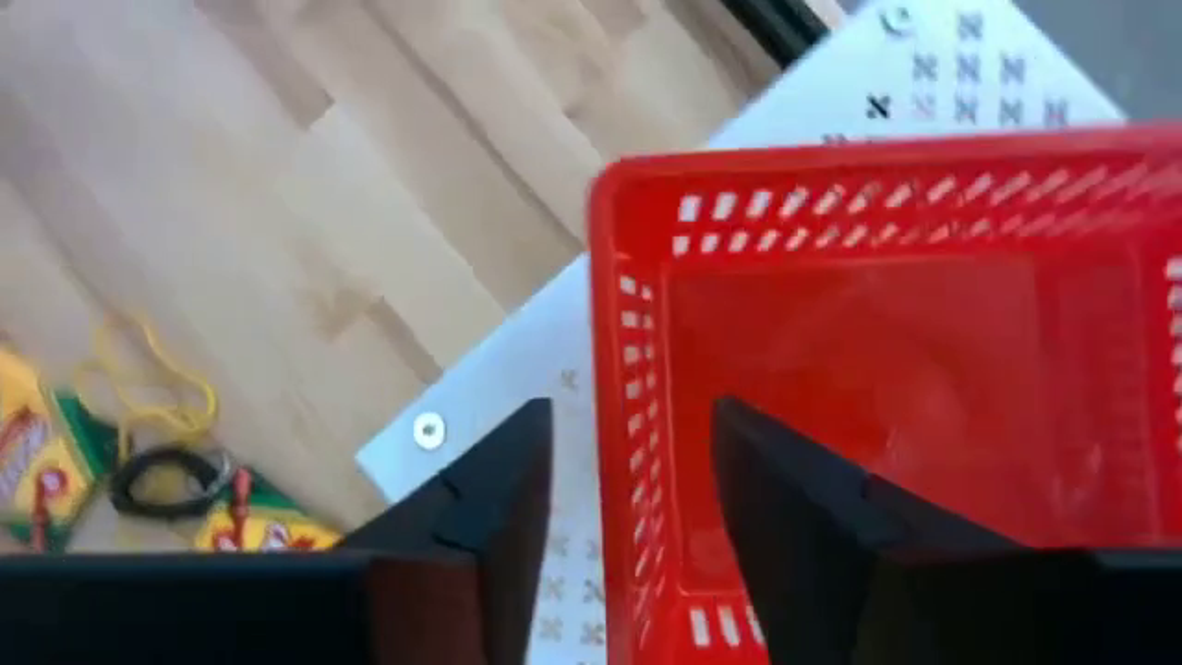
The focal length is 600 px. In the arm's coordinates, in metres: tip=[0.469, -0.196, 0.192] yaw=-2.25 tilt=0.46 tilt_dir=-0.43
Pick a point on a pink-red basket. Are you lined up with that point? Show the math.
Pink-red basket: pixel (916, 292)
Spot straight below the gripper: (657, 400)
Error right in the picture ≈ 0.064 m
Error up in the picture ≈ 0.031 m
Picture right, in the arm's axes = (cos(yaw), sin(yaw)) = (cos(-2.25), sin(-2.25)) = (-0.628, -0.778)
Picture up, in the arm's axes = (-sin(yaw), cos(yaw)) = (0.778, -0.628)
Move = error right × picture right + error up × picture up = 0.064 × (-0.628, -0.778) + 0.031 × (0.778, -0.628) = (-0.016, -0.069) m
Goal = tip + move = (0.469, -0.196) + (-0.016, -0.069) = (0.453, -0.265) m
Length of the move = √((-0.016)² + (-0.069)²) = 0.071 m
Lined up (within 0.02 m)? 0.071 ≥ 0.02, so no
